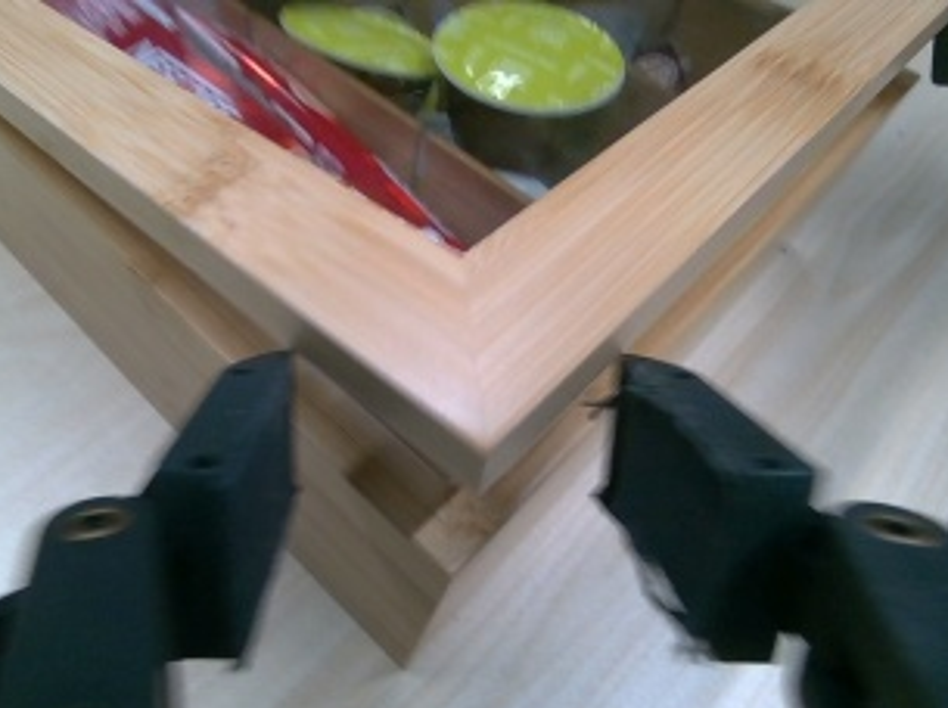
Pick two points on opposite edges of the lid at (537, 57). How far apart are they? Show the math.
True size ≈ 5.3 cm
Edge pixels: (436, 57), (623, 57)
Size in the image = 623 − 436 = 187 px
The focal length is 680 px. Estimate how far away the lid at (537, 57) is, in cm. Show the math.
Distance = focal length × true size ÷ size in the image = 680 × 5.3 ÷ 187 = 19.3 cm
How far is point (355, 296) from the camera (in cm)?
9.3
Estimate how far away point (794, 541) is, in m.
0.071
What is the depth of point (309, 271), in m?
0.095
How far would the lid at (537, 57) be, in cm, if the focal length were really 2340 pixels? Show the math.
Distance = focal length × true size ÷ size in the image = 2340 × 5.3 ÷ 187 = 66.3 cm
